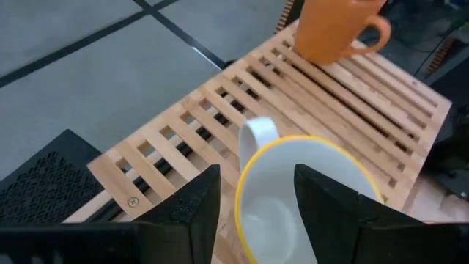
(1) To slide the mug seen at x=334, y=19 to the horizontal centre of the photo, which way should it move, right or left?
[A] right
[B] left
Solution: [B] left
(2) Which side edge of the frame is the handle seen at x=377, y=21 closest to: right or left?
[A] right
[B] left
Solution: [A] right
